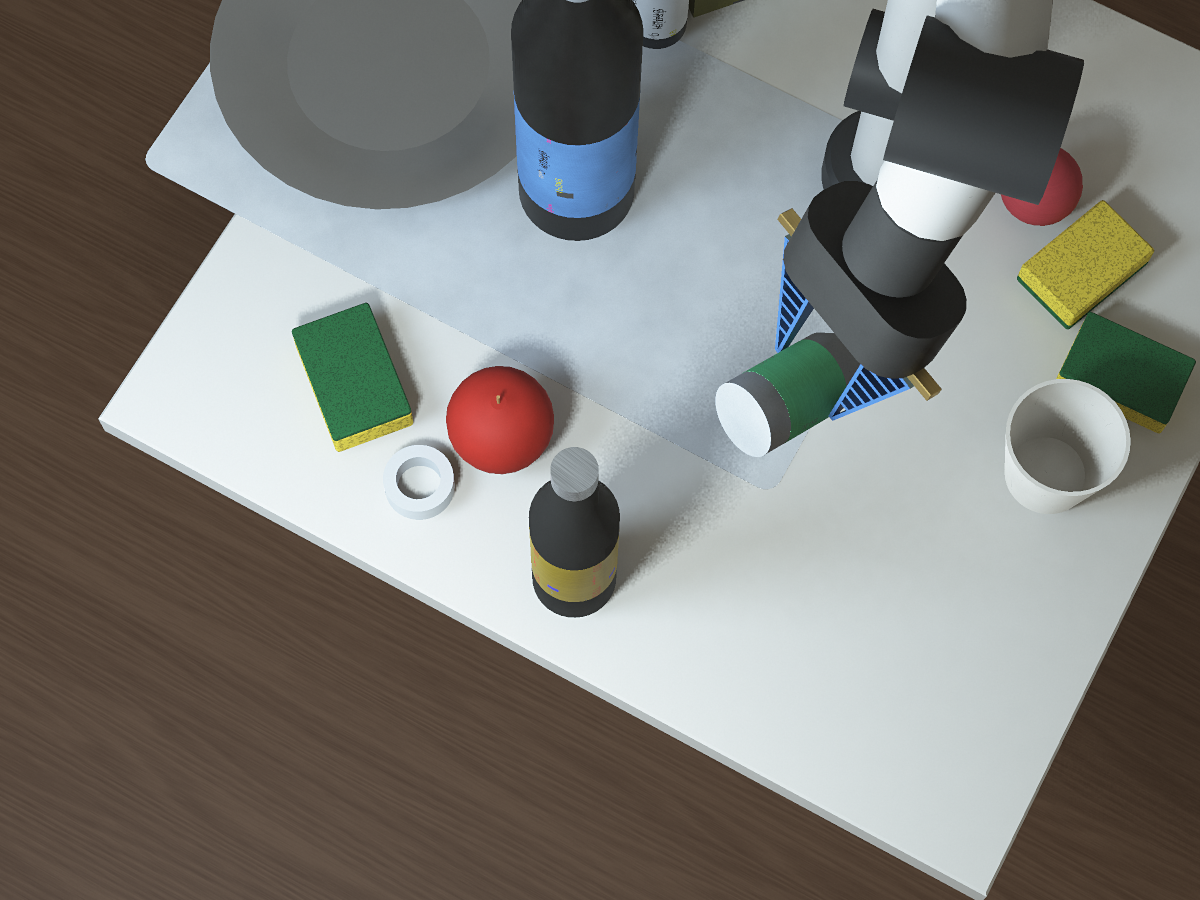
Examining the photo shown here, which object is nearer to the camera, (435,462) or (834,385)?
(834,385)

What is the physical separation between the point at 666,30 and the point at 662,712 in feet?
1.727

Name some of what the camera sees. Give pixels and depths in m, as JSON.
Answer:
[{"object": "cup", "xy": [1063, 445], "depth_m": 1.691}]

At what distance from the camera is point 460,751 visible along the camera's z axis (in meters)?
2.363

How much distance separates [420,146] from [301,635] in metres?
0.782

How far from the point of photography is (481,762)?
235.9 centimetres

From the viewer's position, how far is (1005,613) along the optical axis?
5.420ft

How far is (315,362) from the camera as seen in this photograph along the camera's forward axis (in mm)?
1679

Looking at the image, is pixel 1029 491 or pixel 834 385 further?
pixel 1029 491

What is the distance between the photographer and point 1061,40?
180.9cm

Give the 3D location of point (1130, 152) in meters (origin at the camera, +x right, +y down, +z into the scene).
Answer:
(0.405, -0.227, 1.777)

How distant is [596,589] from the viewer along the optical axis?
62.80 inches

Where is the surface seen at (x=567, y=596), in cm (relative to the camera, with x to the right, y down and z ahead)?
(-2.2, 10.1, 159.8)

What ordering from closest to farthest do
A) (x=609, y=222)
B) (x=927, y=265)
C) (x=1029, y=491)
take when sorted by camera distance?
(x=927, y=265) < (x=1029, y=491) < (x=609, y=222)

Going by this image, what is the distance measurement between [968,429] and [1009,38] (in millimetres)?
668

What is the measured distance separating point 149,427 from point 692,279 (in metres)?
0.414

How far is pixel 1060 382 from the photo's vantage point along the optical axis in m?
1.627

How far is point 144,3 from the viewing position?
265.3cm
